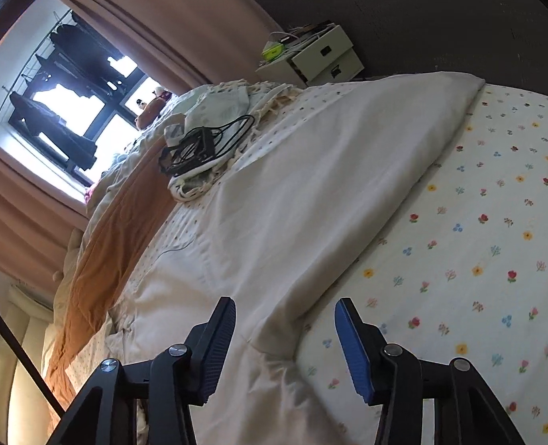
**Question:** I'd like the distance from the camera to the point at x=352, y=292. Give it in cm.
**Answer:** 16.6 centimetres

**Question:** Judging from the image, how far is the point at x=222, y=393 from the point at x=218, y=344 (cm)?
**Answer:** 13.4 centimetres

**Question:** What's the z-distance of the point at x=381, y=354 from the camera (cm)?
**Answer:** 7.0 centimetres

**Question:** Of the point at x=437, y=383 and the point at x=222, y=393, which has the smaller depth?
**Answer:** The point at x=437, y=383

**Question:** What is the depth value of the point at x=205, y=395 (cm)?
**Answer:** 6.4 centimetres

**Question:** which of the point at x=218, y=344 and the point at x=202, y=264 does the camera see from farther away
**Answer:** The point at x=202, y=264

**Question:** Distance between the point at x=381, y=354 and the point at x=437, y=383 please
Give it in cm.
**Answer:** 2.3 centimetres

